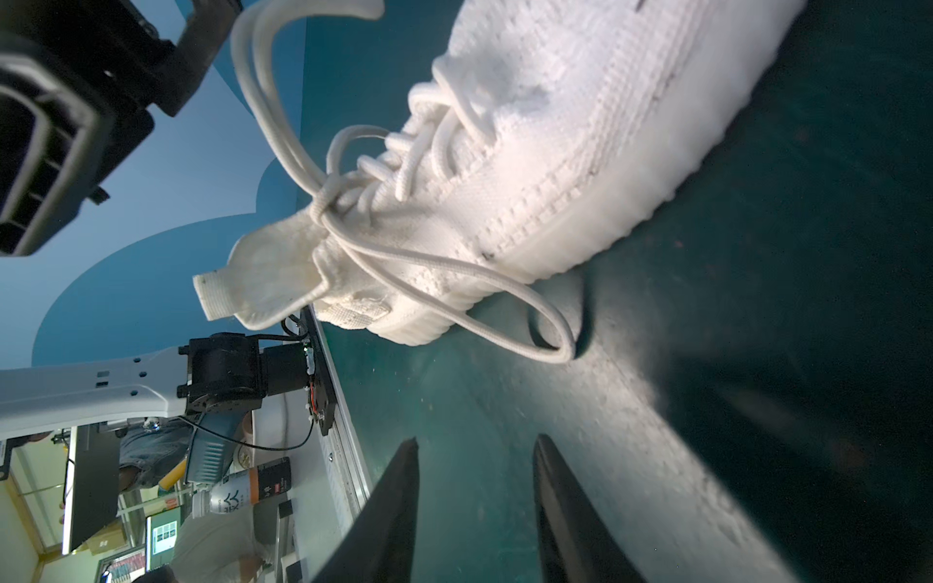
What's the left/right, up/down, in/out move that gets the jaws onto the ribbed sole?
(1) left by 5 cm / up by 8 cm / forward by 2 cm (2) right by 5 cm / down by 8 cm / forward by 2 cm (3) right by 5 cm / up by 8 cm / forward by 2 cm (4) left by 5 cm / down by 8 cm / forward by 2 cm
(3) right by 5 cm / up by 8 cm / forward by 2 cm
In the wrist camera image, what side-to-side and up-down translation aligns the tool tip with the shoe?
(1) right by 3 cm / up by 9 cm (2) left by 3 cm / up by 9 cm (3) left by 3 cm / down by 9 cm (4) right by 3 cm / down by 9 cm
(1) right by 3 cm / up by 9 cm
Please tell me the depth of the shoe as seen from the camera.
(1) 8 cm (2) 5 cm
(1) 8 cm
